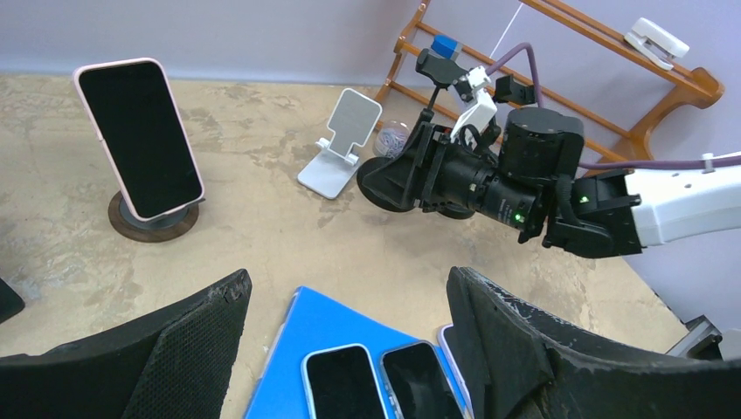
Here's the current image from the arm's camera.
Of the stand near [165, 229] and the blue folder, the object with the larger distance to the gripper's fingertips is the stand.
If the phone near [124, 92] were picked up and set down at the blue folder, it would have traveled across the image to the right.
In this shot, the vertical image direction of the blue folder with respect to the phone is down.
